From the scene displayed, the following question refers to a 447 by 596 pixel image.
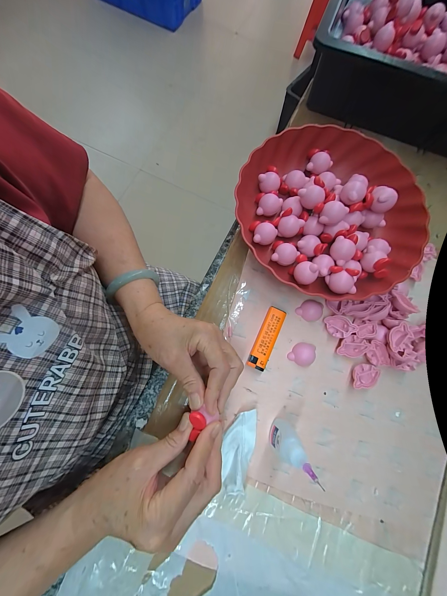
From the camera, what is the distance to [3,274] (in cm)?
14.8

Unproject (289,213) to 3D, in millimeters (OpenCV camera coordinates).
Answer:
(88, -113, 292)

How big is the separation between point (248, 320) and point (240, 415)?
11.3cm

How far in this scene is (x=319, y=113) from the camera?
1.235 ft

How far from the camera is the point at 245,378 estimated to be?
27.1cm

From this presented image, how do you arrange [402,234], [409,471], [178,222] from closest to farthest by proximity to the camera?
[409,471]
[402,234]
[178,222]

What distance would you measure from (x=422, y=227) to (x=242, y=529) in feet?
1.37

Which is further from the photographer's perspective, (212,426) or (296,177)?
(296,177)

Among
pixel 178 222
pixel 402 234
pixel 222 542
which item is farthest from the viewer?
pixel 178 222

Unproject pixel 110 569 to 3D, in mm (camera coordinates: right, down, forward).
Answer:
(-116, 278, 225)

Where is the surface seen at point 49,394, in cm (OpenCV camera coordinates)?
(-14.4, 8.0, 18.1)

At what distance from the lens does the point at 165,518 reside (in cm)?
15.9

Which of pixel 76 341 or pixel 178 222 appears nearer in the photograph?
pixel 76 341

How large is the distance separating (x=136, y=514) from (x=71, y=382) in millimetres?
114

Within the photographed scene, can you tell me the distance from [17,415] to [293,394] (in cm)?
26.7

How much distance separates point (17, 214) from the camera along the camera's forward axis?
0.16 meters

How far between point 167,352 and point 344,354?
22.0 cm

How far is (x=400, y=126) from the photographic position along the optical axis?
0.36m

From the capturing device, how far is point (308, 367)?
11.00 inches

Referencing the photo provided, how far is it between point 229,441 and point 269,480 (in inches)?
2.49

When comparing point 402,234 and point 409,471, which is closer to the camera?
point 409,471

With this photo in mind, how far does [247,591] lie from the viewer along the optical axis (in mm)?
224

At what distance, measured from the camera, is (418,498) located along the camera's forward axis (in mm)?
252
